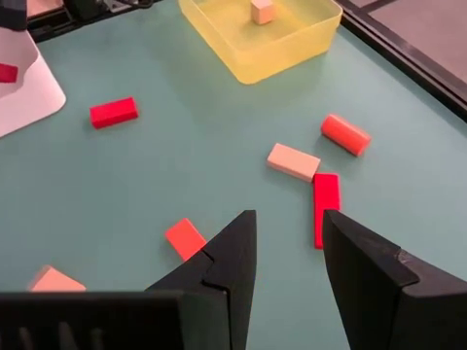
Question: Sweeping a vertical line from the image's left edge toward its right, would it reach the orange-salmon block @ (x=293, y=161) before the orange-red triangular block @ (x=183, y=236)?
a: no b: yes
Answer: a

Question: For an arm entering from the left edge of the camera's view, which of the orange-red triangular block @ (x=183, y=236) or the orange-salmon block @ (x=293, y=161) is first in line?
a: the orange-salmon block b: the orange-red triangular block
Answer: b

